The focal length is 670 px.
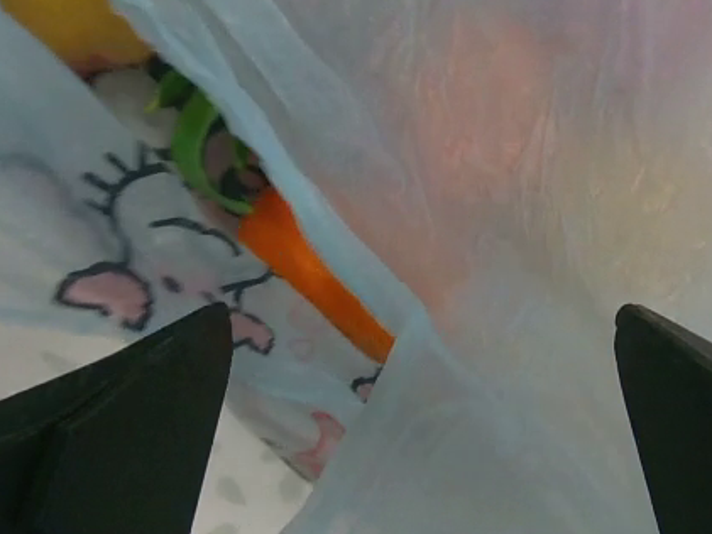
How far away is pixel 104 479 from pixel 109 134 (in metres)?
0.093

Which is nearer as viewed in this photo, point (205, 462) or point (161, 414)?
point (161, 414)

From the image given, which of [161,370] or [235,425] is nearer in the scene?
[161,370]

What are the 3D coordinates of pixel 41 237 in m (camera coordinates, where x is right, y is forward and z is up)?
(-0.070, 0.156, 0.007)

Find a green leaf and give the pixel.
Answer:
[198,141]

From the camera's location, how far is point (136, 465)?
0.107 m

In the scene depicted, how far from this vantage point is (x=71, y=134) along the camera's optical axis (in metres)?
0.159

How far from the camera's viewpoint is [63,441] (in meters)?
0.086

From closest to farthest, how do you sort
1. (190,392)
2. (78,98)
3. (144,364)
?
(144,364) → (190,392) → (78,98)

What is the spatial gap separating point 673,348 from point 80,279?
0.129m

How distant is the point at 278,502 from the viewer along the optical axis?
0.317 metres

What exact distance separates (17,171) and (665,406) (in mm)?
142

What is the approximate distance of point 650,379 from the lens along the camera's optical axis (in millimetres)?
121

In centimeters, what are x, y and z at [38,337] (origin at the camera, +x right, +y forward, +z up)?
(-12.8, 28.5, -2.8)

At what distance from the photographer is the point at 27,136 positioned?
15.4 cm

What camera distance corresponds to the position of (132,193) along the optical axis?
16.8 centimetres

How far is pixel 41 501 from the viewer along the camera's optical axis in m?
0.082

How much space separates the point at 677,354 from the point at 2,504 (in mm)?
98
